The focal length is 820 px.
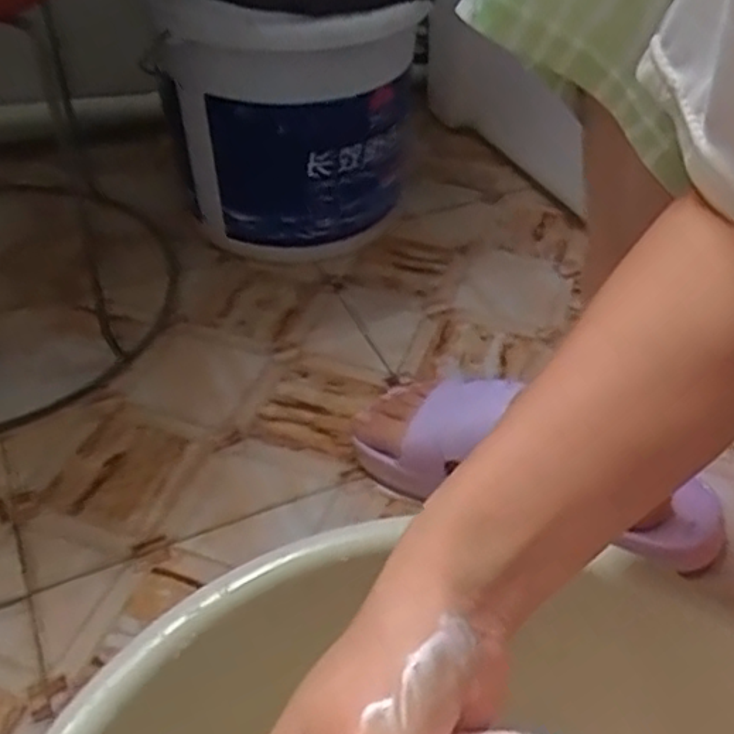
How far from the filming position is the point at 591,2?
36.4cm

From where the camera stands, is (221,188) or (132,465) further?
(221,188)

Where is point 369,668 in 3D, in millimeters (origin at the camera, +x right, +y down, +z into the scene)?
(1, 93, 257)

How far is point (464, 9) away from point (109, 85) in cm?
63.0

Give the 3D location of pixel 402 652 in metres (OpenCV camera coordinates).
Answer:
(0.011, 0.089, 0.259)

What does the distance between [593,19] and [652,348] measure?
16.5cm

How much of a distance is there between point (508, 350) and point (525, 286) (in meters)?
0.088

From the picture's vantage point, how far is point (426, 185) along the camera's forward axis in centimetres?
90.8

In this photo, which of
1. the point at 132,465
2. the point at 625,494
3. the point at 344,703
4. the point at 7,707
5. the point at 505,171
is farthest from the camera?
the point at 505,171

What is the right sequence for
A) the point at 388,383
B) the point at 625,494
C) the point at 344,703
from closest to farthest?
the point at 344,703, the point at 625,494, the point at 388,383

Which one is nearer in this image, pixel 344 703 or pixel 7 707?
pixel 344 703

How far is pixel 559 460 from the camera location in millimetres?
299

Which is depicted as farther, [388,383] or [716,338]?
[388,383]

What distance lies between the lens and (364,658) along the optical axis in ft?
0.854

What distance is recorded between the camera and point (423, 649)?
0.837ft

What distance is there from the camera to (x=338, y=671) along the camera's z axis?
0.261 m

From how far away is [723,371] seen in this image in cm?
31.4

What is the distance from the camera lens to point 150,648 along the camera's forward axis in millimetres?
365

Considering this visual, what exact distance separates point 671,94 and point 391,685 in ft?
0.834

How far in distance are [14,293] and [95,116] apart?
0.977 ft

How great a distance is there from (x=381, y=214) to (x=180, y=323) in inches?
8.78

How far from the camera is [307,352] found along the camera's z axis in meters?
0.713

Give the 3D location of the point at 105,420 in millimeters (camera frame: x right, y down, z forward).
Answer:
(-200, 41, 639)
